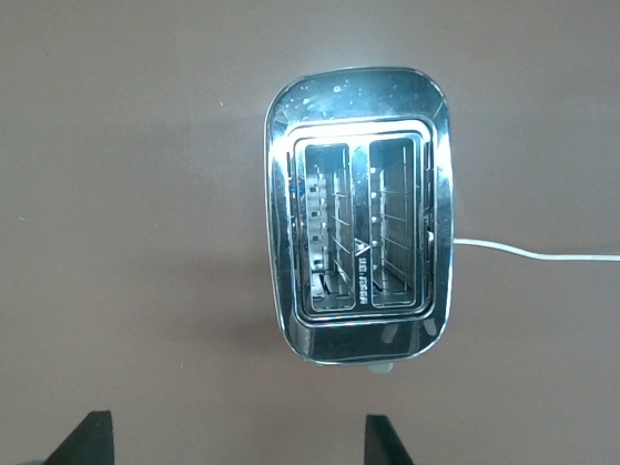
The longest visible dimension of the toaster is 0.244 m.
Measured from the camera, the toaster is 0.362 m away.
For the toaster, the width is 0.154 m.
